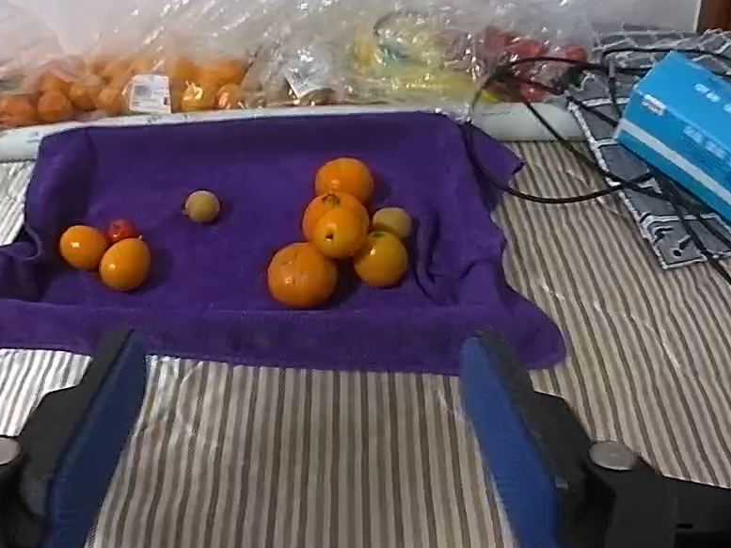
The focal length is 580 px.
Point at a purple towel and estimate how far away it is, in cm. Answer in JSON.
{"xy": [270, 153], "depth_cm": 48.1}
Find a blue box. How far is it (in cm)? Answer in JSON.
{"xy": [688, 123], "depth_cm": 34.7}
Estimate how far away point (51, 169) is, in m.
0.46
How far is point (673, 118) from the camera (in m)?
0.36
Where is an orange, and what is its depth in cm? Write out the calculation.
Pixel: (301, 277)
Opposite edges: (271, 261), (332, 292)
Size in pixels = sqrt((332 - 271)**2 + (292 - 261)**2) = 68 px
True size ~ 4.2 cm
Distance = focal length * true size / size in pixels = 580 * 4.2 / 68 = 35.8 cm
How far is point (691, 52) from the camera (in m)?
0.52
